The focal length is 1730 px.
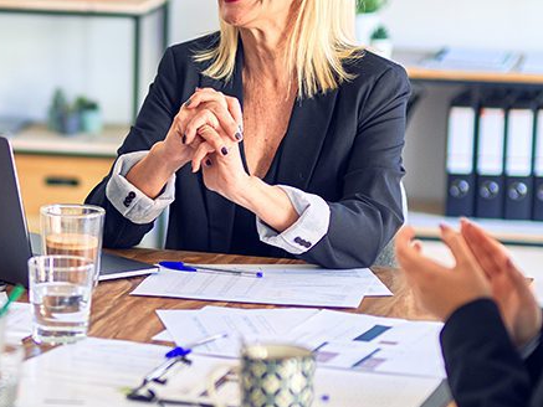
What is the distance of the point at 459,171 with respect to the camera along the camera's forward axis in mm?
4446

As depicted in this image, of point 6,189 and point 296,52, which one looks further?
point 296,52

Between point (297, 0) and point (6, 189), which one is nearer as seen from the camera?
point (6, 189)

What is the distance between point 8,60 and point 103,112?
0.32m

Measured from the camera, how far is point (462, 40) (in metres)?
4.76

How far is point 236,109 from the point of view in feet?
7.73

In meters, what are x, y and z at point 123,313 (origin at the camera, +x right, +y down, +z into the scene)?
(-0.18, 0.13, 2.04)

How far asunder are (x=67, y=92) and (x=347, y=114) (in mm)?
2469

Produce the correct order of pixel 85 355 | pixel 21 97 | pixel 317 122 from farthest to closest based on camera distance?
pixel 21 97
pixel 317 122
pixel 85 355

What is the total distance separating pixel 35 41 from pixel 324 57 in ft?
7.85

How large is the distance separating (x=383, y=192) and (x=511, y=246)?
218 cm

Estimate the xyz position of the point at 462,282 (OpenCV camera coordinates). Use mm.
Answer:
(181, 75, 1681)

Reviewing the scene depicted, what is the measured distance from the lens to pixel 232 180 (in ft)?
7.63

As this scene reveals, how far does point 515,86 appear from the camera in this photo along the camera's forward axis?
15.0 ft

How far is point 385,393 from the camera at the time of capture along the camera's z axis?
5.76 ft

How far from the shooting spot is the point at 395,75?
265 cm

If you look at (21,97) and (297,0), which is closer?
(297,0)

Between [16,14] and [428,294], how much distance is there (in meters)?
3.36

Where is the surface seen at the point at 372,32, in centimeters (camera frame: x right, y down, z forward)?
(25, -43, 441)

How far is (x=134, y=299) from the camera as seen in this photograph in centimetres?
212

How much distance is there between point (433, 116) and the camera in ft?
15.7

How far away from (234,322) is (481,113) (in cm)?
247

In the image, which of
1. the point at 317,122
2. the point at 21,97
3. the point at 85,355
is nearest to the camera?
the point at 85,355
